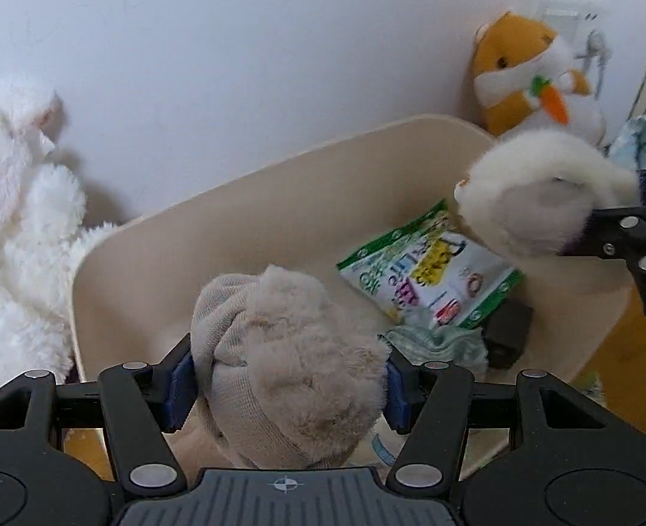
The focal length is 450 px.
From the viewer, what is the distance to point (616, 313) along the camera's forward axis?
225 mm

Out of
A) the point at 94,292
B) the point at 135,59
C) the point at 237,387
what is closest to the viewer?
the point at 237,387

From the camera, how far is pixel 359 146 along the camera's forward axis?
31.6 cm

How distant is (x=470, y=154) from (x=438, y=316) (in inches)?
5.05

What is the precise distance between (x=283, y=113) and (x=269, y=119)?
0.56 inches

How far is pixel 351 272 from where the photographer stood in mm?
365

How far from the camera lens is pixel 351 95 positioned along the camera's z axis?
40.9 cm

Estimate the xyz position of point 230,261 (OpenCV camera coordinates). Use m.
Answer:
(-0.065, -0.001, 0.315)

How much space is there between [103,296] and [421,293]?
21.5 cm

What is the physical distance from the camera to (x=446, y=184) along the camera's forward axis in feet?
1.178

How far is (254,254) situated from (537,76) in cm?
32.2

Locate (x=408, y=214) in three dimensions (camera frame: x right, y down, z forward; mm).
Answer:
(74, -42, 381)

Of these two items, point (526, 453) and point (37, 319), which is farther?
point (37, 319)

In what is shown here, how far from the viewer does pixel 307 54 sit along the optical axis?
0.361 meters

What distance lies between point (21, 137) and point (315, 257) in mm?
242

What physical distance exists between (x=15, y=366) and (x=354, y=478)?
254 millimetres

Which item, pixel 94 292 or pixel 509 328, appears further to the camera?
pixel 509 328

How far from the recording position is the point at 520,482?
0.059 m

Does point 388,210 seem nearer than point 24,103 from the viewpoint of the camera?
No

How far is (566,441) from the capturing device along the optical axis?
0.219 ft

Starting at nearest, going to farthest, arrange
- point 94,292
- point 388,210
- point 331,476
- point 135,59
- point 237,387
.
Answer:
point 331,476 → point 237,387 → point 94,292 → point 135,59 → point 388,210

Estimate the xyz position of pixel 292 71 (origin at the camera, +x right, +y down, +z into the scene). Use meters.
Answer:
(-0.025, -0.166, 0.366)

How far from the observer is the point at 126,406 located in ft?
0.267
